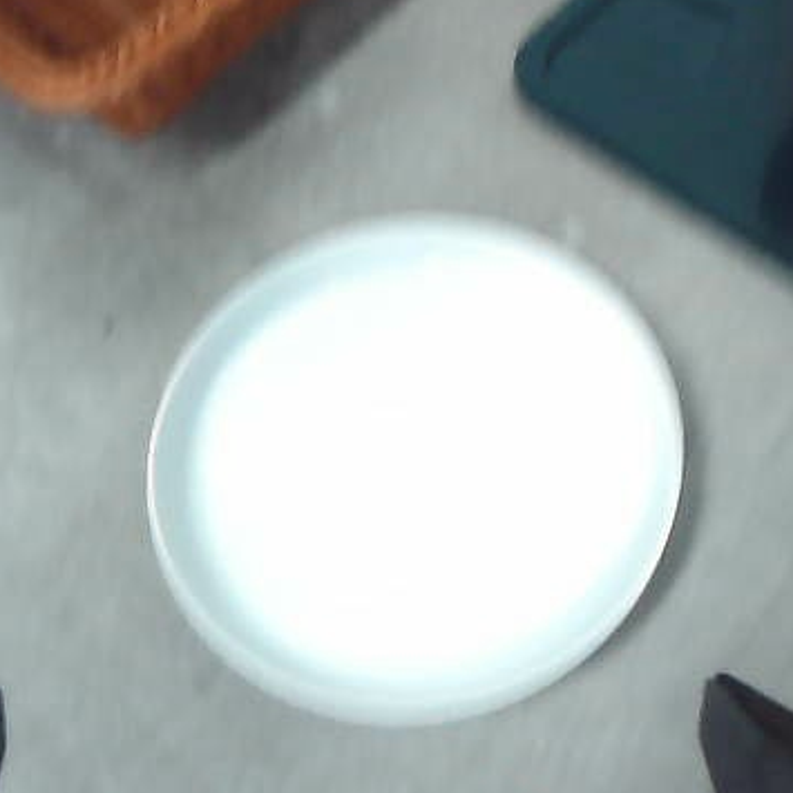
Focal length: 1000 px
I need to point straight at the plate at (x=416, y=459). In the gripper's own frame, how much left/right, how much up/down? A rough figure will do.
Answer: right: 2 cm / down: 6 cm
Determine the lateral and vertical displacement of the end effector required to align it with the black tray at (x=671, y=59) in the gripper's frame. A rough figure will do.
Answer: right: 13 cm / up: 8 cm
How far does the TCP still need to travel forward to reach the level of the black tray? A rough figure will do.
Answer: 33 cm
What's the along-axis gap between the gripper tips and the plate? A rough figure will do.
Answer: 24 cm
